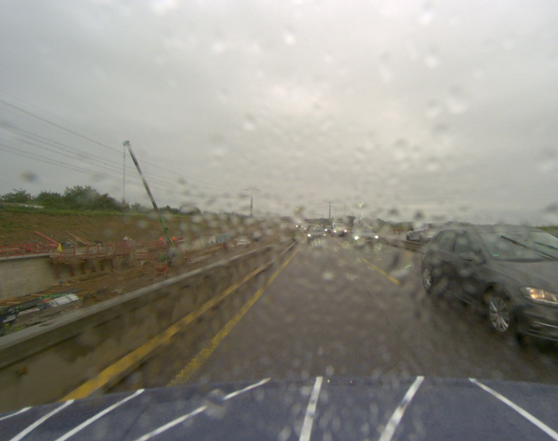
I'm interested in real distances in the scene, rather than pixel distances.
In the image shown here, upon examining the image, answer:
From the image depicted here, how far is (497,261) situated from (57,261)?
4528 centimetres

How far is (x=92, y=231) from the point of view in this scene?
180 feet

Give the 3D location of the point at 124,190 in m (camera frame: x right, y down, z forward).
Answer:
(-17.82, -3.45, 38.73)

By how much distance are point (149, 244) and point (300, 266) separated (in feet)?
177

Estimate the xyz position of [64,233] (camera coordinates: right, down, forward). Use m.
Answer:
(-30.82, 1.98, 49.07)

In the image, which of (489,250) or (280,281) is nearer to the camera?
(489,250)

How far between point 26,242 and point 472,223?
59316mm

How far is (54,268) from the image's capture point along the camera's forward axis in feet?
131

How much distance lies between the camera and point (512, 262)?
4233 mm

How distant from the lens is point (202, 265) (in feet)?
162

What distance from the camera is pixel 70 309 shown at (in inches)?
1003

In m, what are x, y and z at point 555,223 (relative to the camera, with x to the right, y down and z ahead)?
(29.74, 0.34, 27.93)

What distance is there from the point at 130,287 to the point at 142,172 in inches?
677

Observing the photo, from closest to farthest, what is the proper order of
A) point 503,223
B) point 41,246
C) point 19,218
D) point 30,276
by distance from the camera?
point 503,223, point 30,276, point 41,246, point 19,218

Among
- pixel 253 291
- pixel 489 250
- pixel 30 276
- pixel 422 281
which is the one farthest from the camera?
pixel 30 276

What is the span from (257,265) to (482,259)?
21.3ft

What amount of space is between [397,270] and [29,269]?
41.4 m

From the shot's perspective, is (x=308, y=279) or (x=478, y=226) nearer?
(x=308, y=279)

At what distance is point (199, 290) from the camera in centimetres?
529

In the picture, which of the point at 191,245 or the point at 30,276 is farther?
the point at 191,245

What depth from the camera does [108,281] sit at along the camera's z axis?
37.2m

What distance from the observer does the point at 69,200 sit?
7736 cm

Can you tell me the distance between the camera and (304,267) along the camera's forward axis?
1219 cm
